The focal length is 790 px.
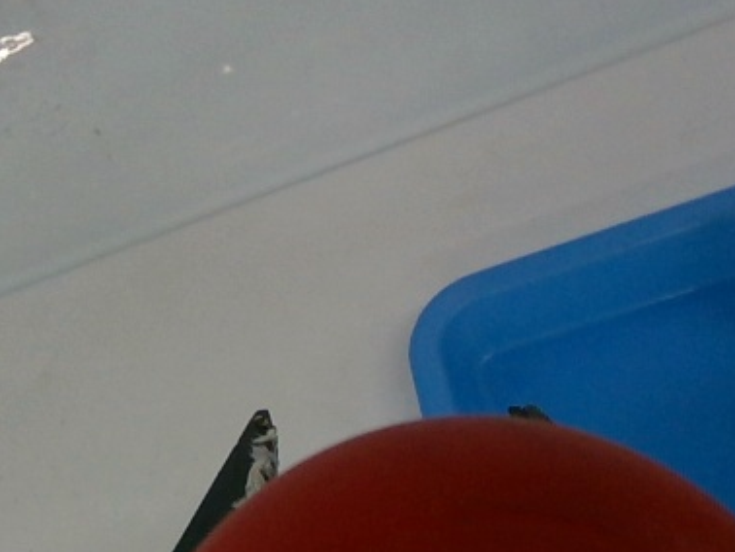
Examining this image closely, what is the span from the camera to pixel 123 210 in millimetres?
475

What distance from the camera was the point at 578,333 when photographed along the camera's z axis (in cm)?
33.9

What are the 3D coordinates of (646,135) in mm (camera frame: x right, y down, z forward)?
(139, -71, 397)

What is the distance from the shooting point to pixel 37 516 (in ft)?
1.249

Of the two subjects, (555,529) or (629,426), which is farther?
(629,426)

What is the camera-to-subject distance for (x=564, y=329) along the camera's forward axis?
0.341 m

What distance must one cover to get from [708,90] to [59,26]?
0.346 m

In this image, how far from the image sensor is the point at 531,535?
0.068 metres

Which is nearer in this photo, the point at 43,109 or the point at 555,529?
the point at 555,529

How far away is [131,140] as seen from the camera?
1.492ft

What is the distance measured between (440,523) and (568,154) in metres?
0.360

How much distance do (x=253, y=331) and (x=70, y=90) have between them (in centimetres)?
17.8

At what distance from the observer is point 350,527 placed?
0.230 feet

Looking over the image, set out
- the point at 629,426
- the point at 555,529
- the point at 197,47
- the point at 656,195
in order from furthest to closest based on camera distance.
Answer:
the point at 197,47, the point at 656,195, the point at 629,426, the point at 555,529

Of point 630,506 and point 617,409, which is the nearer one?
point 630,506

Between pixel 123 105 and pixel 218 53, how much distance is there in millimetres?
65

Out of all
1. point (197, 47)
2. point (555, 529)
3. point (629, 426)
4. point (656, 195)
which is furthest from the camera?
point (197, 47)

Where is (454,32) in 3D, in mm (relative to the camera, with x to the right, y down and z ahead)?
(48, -136, 435)

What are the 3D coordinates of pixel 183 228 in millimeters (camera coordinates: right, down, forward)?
(-112, -29, 470)

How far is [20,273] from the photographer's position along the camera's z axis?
489 millimetres

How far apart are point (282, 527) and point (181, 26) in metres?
0.400

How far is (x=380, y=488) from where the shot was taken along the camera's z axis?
73mm

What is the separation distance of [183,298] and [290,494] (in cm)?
37.4
